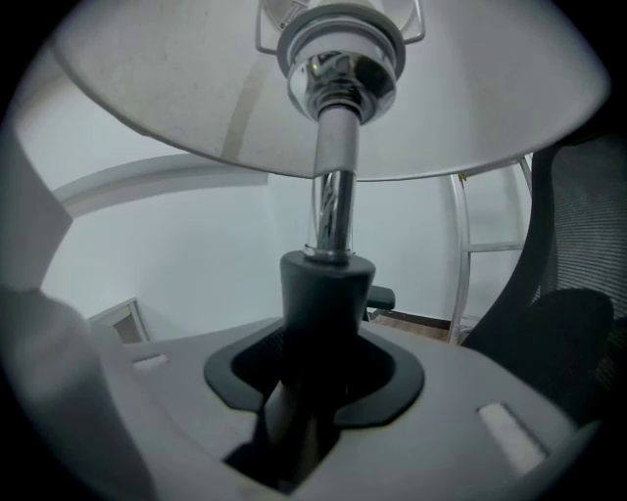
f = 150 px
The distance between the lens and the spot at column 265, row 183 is 95 centimetres.
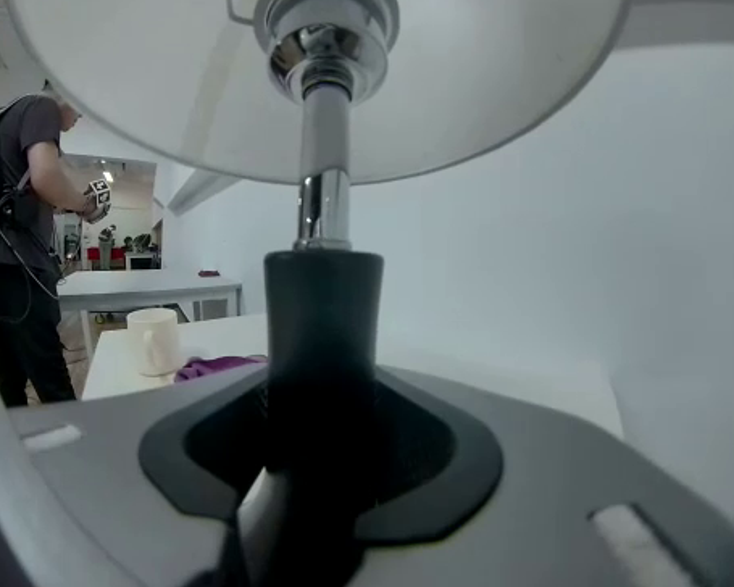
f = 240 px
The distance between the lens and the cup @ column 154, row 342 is 27 centimetres.
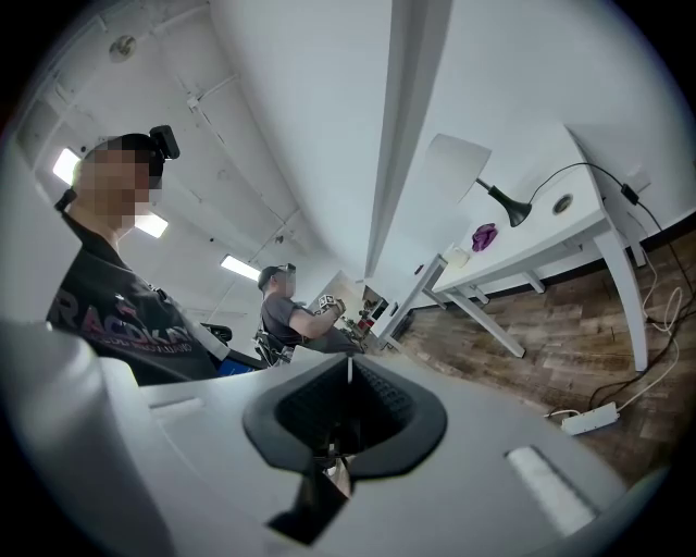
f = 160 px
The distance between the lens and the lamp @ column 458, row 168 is 37 centimetres.
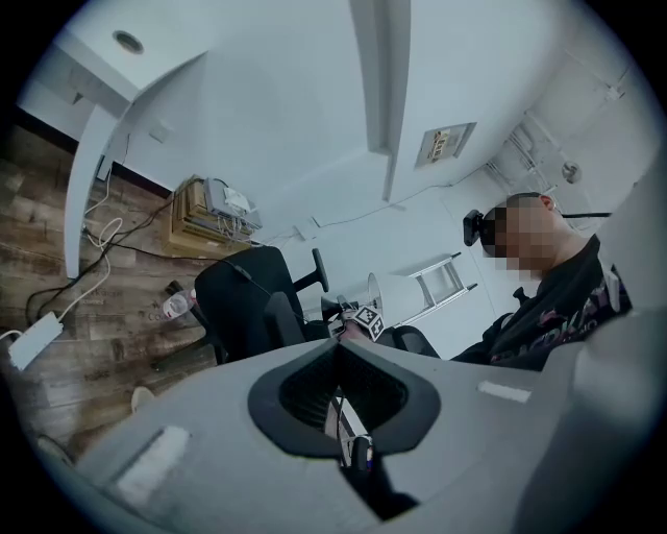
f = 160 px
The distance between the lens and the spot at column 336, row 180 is 116 centimetres.
